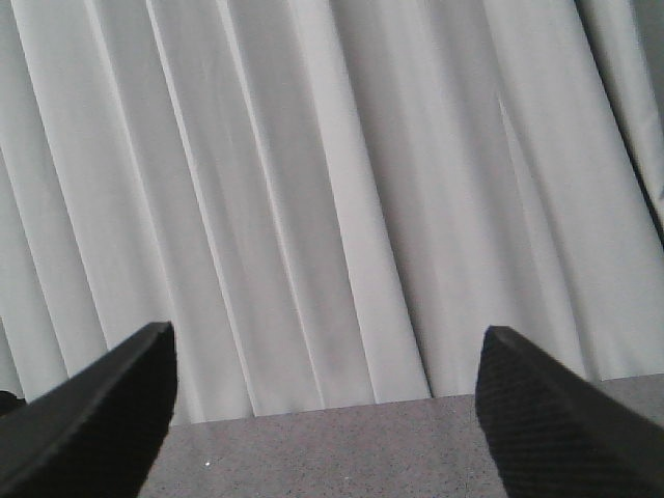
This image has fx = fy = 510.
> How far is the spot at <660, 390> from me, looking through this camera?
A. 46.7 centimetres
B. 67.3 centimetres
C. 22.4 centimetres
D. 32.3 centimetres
B. 67.3 centimetres
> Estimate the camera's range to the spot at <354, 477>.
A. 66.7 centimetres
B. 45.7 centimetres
A. 66.7 centimetres
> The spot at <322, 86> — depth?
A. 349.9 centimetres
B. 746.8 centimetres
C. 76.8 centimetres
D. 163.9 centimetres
C. 76.8 centimetres
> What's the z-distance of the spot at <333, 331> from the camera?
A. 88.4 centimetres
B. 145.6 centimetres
A. 88.4 centimetres
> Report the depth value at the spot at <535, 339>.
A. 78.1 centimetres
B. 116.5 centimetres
A. 78.1 centimetres
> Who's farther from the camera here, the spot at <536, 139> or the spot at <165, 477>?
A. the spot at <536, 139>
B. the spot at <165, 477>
B. the spot at <165, 477>
